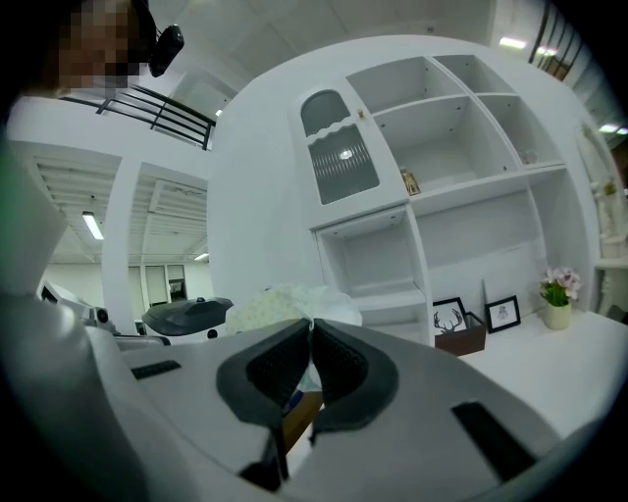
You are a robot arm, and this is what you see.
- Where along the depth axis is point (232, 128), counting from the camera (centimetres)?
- About 130.8 cm.
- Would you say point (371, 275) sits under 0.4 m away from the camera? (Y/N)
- N.
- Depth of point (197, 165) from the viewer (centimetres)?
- About 136.0 cm.
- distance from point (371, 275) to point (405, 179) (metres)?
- About 0.403 m.
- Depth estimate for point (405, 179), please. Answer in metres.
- About 0.478 m.
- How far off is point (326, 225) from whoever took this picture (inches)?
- About 17.3 in.
